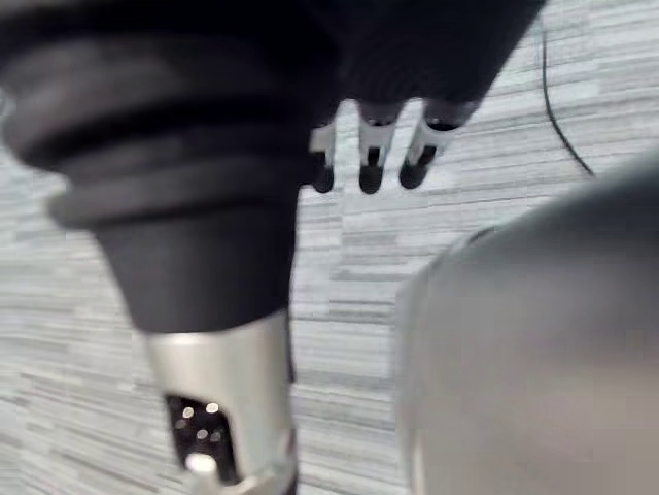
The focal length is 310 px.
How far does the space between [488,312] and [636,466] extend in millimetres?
60

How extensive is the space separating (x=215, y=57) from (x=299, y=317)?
0.54 metres

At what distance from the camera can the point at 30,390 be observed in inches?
32.06

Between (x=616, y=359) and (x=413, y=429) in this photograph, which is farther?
(x=413, y=429)

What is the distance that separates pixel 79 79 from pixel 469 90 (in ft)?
0.28

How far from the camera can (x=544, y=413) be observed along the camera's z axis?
99 millimetres

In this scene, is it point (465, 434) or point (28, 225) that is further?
point (28, 225)

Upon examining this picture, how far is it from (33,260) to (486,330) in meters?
1.24

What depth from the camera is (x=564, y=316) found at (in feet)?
0.32

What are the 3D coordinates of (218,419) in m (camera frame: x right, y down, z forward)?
(-0.016, 0.024, 0.047)

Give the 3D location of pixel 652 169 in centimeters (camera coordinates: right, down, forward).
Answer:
(8.1, -2.2, 7.4)

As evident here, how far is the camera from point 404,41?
0.194ft

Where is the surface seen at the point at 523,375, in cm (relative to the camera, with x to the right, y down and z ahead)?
(6.8, 3.9, 10.4)

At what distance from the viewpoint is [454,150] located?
52.1 centimetres

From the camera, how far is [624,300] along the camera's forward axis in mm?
89

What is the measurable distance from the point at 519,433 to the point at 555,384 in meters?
0.02

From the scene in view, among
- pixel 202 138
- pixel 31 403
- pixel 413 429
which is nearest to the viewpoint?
pixel 202 138

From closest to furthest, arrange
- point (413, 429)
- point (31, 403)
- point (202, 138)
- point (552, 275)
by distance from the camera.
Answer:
point (202, 138) → point (552, 275) → point (413, 429) → point (31, 403)

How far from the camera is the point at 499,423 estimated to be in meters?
0.11

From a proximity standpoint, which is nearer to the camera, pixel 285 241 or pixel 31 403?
pixel 285 241

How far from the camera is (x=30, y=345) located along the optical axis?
84.9 cm

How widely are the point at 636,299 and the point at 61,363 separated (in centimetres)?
105.8

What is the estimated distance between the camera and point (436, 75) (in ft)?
0.24
